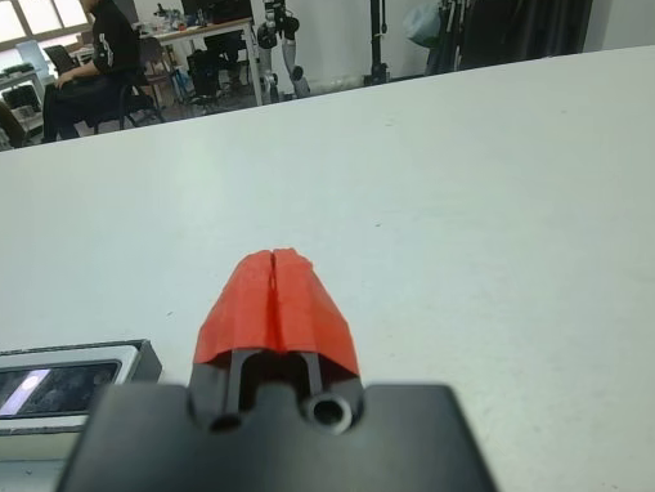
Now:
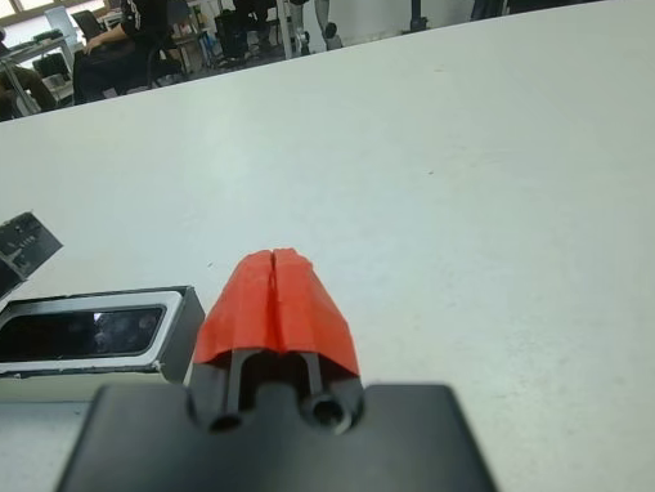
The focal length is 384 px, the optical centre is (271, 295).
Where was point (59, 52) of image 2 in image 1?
[30, 84]
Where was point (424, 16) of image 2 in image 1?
[383, 62]
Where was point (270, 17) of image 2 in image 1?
[241, 58]
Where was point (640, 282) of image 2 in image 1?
[554, 334]
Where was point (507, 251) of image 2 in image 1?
[441, 304]
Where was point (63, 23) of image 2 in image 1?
[35, 57]
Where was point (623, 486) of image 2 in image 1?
out of view
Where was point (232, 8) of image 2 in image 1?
[203, 48]
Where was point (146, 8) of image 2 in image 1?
[118, 46]
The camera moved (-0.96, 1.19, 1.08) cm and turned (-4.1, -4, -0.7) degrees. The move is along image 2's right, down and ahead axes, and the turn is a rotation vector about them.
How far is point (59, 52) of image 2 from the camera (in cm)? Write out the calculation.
Same point in image 1: (30, 84)
Lens distortion: small
Corrected for the turn = (30, 84) rotated by (4.1, 4, 0.7) degrees = (59, 54)
Disparity in y = 54 − 52 = 2 px, too small to triangulate
Estimated depth ≈ 310.9 cm
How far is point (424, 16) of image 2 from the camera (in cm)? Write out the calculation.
Same point in image 1: (383, 62)
Lens distortion: small
Corrected for the turn = (383, 62) rotated by (4.1, 4, 0.7) degrees = (422, 18)
Disparity in x = 422 − 424 = -2 px, too small to triangulate
Estimated depth ≈ 265.8 cm
